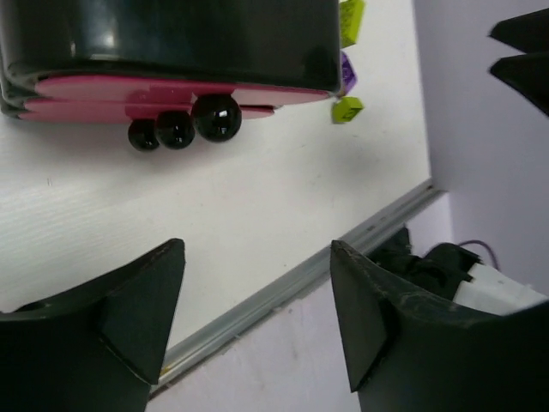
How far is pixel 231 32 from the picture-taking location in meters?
0.167

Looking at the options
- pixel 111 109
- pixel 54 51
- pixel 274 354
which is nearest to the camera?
pixel 54 51

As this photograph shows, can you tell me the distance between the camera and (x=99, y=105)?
0.666 ft

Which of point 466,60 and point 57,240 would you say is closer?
point 57,240

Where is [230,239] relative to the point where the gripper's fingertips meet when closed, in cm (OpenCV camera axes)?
(-3.9, 1.8, 24.9)

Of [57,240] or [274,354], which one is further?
[274,354]

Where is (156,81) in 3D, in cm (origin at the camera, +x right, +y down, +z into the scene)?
(-5.1, -5.8, 15.2)

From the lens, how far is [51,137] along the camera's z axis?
27.7 cm

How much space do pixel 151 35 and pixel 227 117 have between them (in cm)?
6.2

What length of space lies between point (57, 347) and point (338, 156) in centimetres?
48.4

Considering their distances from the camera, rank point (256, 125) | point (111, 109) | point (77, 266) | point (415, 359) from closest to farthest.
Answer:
point (415, 359) < point (111, 109) < point (77, 266) < point (256, 125)

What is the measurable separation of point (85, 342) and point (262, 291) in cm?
37.8

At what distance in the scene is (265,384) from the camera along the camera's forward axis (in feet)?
1.468

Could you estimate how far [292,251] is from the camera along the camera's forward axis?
0.466 metres

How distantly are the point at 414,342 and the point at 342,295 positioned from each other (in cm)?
6.1

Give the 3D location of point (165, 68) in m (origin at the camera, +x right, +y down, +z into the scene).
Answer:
(-0.046, -0.063, 0.149)

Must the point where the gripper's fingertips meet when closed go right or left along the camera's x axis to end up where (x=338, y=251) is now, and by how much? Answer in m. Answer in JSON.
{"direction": "right", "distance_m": 0.033}

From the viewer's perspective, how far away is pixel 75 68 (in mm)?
134

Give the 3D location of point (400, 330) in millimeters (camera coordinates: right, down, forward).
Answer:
(27, 25, 68)

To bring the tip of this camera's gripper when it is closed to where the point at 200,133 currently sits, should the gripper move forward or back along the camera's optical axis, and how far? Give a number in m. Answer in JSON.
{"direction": "forward", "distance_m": 0.049}

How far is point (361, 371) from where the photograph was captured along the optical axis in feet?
0.319

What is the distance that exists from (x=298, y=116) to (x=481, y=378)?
1.412 ft

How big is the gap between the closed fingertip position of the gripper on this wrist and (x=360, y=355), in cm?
6.6

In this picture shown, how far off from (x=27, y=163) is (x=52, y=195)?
0.101 feet

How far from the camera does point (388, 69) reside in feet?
1.889

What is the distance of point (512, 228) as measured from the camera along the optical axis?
0.687 metres

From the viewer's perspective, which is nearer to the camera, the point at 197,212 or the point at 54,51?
the point at 54,51
